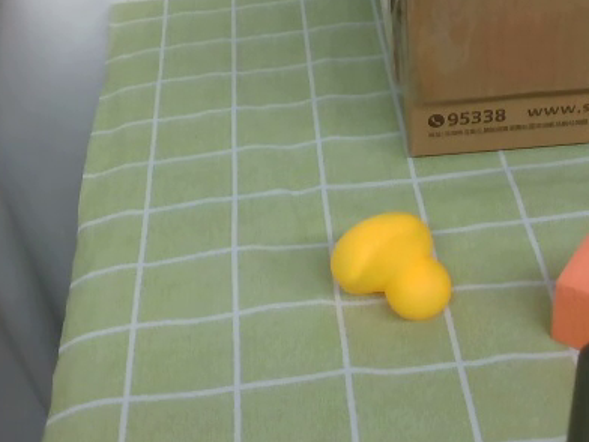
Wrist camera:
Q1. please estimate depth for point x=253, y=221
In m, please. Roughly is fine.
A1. About 0.50 meters

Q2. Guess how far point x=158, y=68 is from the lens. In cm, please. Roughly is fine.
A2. About 62 centimeters

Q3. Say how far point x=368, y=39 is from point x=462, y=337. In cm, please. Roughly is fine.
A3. About 27 centimeters

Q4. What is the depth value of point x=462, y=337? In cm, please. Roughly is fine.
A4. About 42 centimeters

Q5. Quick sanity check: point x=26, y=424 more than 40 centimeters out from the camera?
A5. Yes

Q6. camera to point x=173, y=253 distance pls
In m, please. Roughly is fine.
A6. About 0.48 meters

